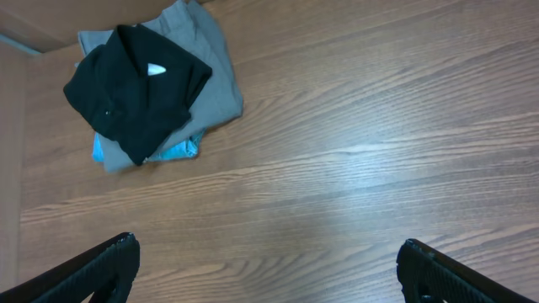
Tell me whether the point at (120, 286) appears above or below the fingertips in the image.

below

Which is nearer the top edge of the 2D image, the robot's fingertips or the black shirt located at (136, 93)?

the black shirt located at (136, 93)

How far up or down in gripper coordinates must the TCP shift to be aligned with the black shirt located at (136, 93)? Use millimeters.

40 millimeters down

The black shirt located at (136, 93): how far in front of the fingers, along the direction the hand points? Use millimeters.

~380 millimeters

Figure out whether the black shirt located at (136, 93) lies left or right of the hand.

left

